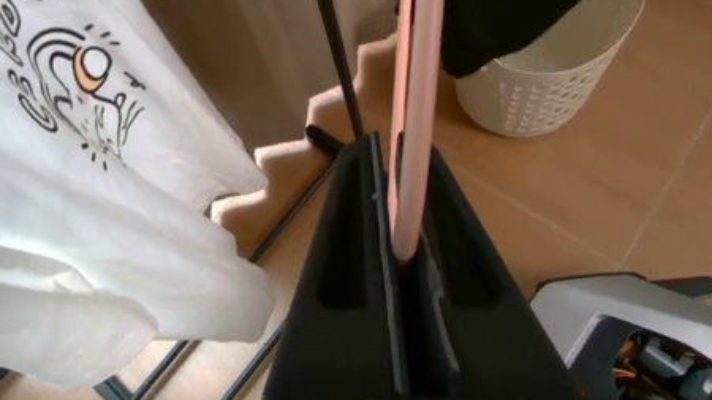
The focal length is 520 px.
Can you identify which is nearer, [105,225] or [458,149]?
[105,225]

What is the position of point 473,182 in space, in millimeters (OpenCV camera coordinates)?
(288, -43, 1250)

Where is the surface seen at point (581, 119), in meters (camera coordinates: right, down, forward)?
(0.565, -0.202, 1.276)

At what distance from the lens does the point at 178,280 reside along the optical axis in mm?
586

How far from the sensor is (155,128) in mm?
696

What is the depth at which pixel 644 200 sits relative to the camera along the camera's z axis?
1.179 metres

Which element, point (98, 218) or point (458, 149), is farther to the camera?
point (458, 149)

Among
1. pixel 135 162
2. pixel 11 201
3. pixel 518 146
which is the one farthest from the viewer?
pixel 518 146

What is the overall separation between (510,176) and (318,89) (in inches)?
21.18

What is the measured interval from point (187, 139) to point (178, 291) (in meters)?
0.253

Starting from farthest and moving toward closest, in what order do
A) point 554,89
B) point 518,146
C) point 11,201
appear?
point 518,146 > point 554,89 > point 11,201

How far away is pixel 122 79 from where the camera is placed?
60.2cm

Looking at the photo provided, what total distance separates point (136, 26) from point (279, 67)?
52.4 cm

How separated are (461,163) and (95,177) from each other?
3.104 ft

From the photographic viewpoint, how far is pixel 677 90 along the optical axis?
1269 mm

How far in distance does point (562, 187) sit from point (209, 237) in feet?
2.762

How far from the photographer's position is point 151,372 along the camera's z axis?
1164 millimetres

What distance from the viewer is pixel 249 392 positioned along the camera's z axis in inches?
44.86

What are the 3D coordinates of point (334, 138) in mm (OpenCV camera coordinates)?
(-51, -159, 1322)

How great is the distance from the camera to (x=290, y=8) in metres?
1.074

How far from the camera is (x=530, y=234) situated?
3.890 ft

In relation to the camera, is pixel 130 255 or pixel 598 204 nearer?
pixel 130 255

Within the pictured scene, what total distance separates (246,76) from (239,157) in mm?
291
